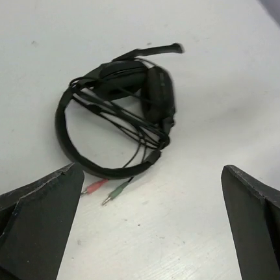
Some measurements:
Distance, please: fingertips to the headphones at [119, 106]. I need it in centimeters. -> 27.4 cm.
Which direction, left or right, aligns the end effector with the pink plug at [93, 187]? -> Left.
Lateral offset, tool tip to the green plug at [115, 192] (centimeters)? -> 5.9 cm left.
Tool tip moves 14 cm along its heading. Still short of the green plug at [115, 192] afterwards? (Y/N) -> N.
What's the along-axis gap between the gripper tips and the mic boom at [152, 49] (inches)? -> 14.1 in.
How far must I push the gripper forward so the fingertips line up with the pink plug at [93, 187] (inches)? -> 3.7 in.
